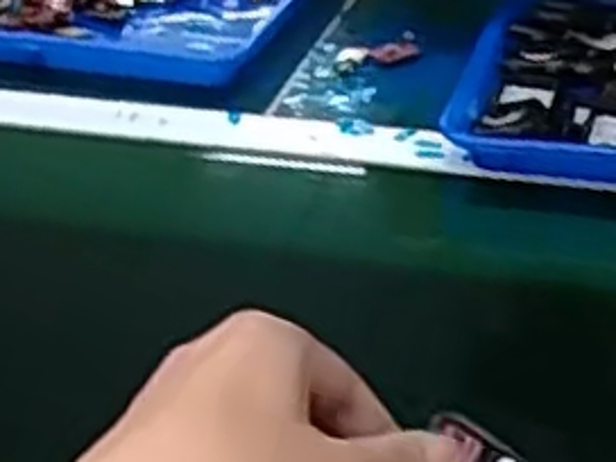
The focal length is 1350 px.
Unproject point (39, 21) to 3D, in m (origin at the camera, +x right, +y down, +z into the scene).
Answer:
(-0.191, -0.148, 0.963)

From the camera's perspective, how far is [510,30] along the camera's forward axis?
2.804ft

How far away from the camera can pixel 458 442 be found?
1.321 ft

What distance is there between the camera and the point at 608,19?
87.9cm

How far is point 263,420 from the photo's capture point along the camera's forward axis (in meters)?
0.347

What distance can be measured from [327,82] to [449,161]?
0.132m

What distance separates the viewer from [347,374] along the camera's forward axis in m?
0.403

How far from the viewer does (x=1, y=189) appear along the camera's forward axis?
150.3 cm

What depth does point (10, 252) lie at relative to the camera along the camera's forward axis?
1553mm

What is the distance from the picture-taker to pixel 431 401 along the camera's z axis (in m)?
0.864

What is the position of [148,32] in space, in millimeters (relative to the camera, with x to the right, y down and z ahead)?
(-114, -140, 964)

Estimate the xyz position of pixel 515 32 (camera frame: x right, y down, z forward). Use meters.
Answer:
(0.127, -0.121, 0.852)

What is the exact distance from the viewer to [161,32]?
959mm
